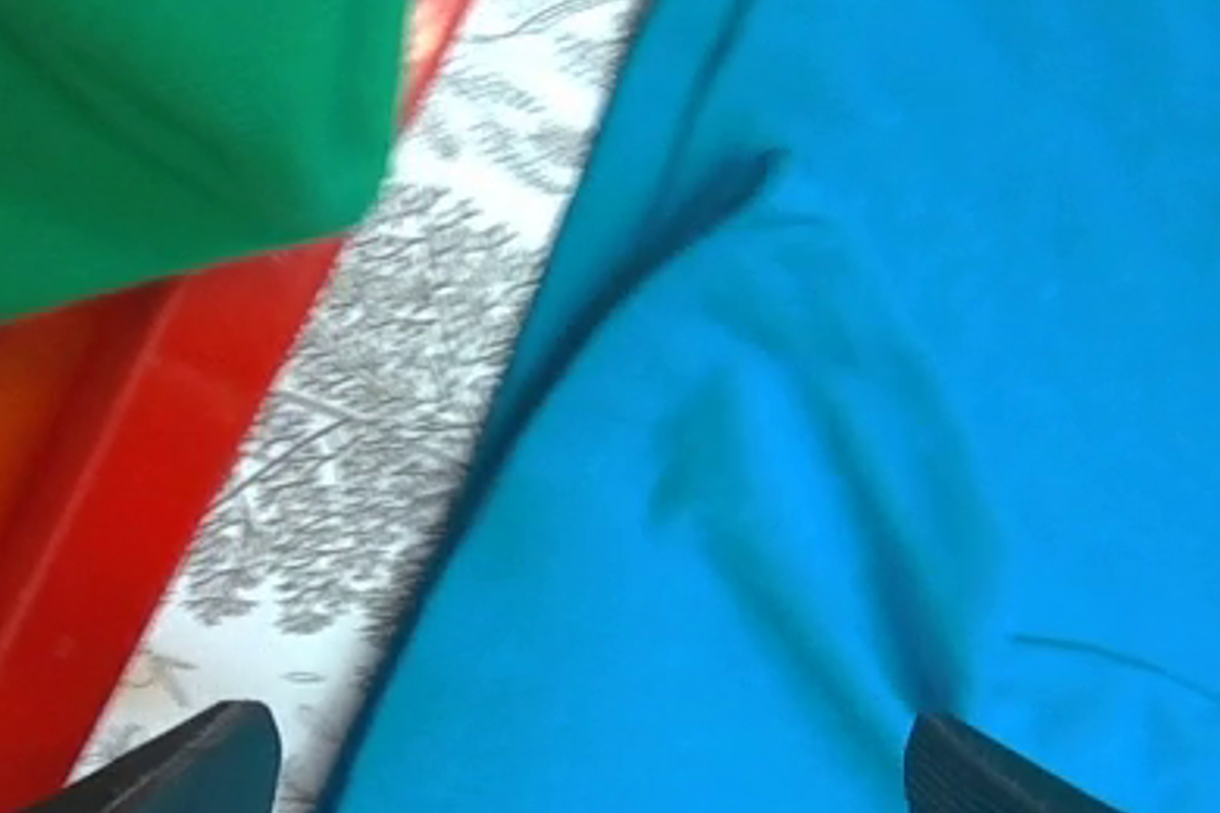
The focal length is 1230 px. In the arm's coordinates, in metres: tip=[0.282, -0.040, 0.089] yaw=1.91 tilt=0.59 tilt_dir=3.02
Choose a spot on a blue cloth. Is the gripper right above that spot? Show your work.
Blue cloth: pixel (1071, 333)
Spot straight below the gripper: (462, 547)
Gap right in the picture ≈ 0.119 m
Gap up in the picture ≈ 0.033 m
Picture right, in the arm's axes = (cos(yaw), sin(yaw)) = (cos(1.91), sin(1.91)) = (-0.333, 0.943)
Picture up, in the arm's axes = (-sin(yaw), cos(yaw)) = (-0.943, -0.333)
Move = gap right × picture right + gap up × picture up = 0.119 × (-0.333, 0.943) + 0.033 × (-0.943, -0.333) = (-0.071, 0.101) m
New position = tip + move = (0.282, -0.040) + (-0.071, 0.101) = (0.211, 0.061) m
Distance to move = √((-0.071)² + 0.101²) = 0.123 m
Lined up (within 0.02 m)? 0.123 ≥ 0.02, so no
